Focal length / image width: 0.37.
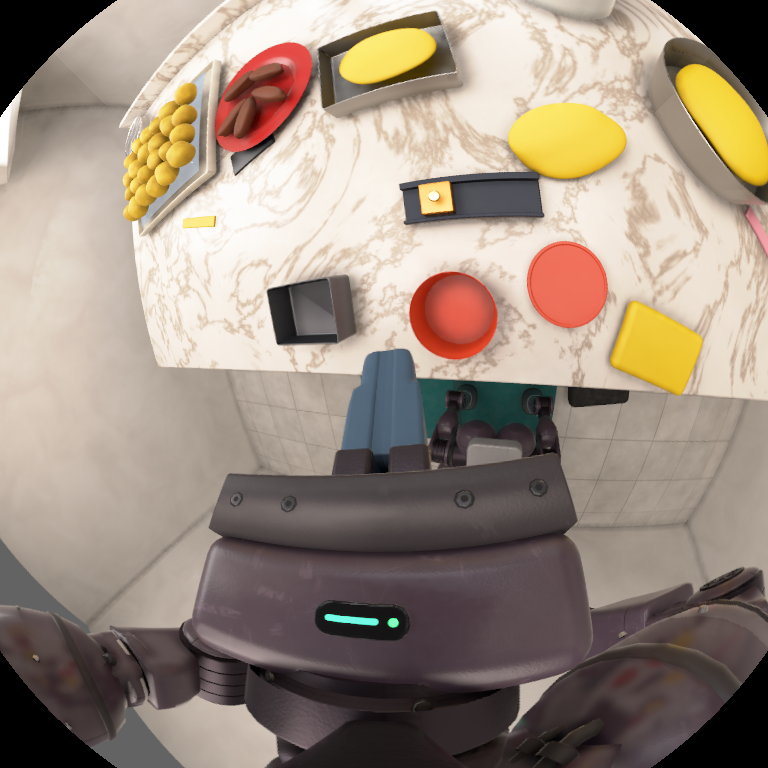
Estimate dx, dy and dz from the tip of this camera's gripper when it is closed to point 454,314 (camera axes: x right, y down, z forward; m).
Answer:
(0.124, -0.126, 0.362)

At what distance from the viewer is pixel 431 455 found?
3.362ft

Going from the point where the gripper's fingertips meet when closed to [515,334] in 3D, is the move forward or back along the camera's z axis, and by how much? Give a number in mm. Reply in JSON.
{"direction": "forward", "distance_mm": 332}

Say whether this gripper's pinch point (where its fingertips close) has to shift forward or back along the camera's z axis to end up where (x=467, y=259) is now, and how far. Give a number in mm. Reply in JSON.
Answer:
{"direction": "forward", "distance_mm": 313}

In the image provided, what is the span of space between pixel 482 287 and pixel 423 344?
148mm

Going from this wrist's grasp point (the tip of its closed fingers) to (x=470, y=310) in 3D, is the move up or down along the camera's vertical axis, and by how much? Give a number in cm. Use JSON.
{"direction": "up", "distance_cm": 13.1}

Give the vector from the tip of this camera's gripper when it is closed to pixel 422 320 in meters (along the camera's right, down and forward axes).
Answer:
(0.065, -0.115, 0.370)

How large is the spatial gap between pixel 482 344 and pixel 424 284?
0.453ft

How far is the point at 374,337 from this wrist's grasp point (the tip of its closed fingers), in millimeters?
458

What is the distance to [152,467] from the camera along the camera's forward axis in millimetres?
1531

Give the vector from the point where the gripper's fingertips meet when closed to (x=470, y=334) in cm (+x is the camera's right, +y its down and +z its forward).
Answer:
(15.4, -9.0, 36.4)

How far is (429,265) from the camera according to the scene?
476 millimetres

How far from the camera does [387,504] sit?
0.200ft

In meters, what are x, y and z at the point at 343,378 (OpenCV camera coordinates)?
(-0.251, -0.034, 1.736)

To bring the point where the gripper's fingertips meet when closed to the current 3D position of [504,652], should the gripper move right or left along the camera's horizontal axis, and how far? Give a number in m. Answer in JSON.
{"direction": "right", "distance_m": 0.017}

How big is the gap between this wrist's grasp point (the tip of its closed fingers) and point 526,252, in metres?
0.419

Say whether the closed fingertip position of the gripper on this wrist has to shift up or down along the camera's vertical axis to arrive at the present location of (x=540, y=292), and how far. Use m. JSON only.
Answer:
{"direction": "up", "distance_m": 0.154}

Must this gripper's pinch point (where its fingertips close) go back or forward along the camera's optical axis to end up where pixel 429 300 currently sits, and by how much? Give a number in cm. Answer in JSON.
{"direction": "forward", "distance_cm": 37.0}

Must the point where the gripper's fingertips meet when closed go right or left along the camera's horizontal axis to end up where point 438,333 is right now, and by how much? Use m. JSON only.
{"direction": "right", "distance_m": 0.098}

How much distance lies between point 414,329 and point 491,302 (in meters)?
0.147
